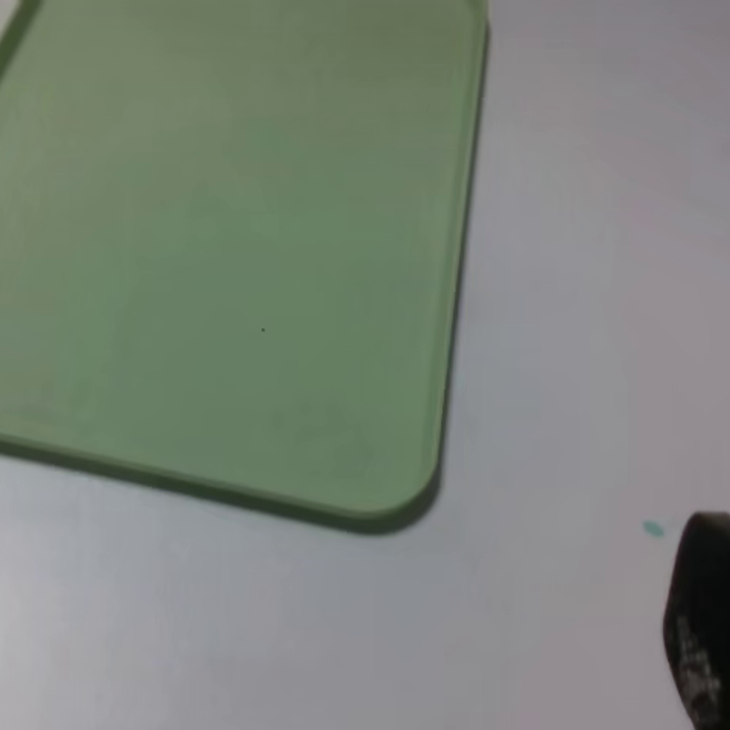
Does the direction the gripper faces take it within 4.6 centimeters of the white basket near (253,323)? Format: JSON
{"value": null}
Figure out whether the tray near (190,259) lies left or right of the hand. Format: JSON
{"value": "left"}
